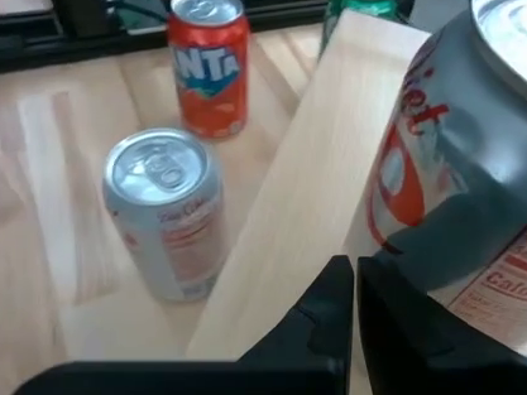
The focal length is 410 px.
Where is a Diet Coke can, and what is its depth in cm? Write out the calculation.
Pixel: (162, 187)
Edges: (113, 217), (221, 212)
Apparent size = sqrt((221 - 113)**2 + (217 - 212)**2) = 108 px
True size ~ 5.7 cm
Depth = focal length * true size / apparent size = 410 * 5.7 / 108 = 21.6 cm
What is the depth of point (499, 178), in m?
0.08
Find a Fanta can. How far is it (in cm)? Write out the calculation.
Pixel: (209, 29)
Edges: (175, 63), (247, 63)
Apparent size = 247 - 175 = 72 px
True size ~ 5.8 cm
Depth = focal length * true size / apparent size = 410 * 5.8 / 72 = 33.0 cm
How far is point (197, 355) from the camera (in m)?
0.15
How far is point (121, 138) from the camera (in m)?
0.39
